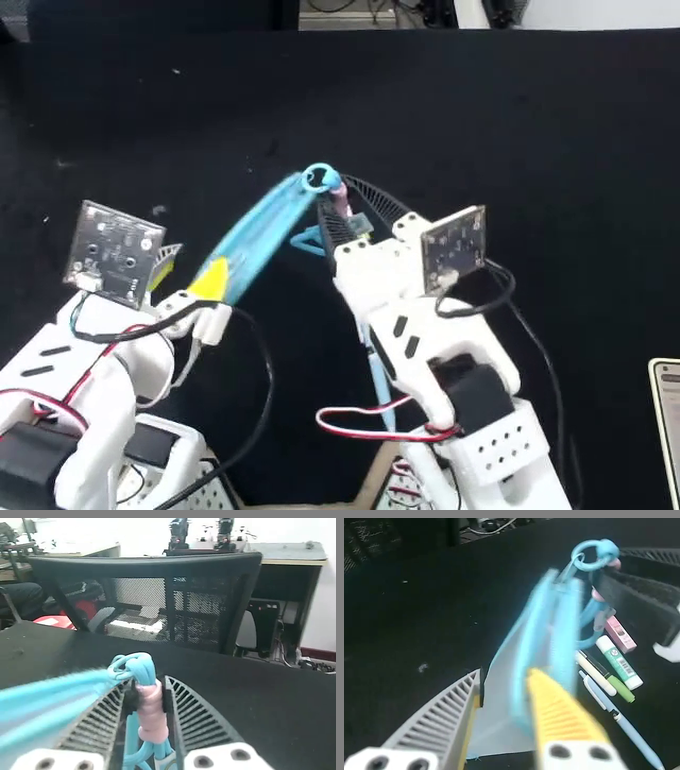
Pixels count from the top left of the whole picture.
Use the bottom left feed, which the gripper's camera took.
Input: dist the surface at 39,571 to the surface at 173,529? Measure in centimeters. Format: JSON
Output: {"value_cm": 73.5}
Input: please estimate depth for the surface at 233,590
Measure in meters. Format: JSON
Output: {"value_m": 0.430}
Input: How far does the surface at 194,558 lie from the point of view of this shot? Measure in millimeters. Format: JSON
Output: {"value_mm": 402}
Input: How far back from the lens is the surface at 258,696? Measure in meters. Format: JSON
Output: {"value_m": 0.366}
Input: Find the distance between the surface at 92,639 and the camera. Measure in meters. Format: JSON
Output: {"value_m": 0.540}
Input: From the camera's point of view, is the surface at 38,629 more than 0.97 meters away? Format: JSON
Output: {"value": false}
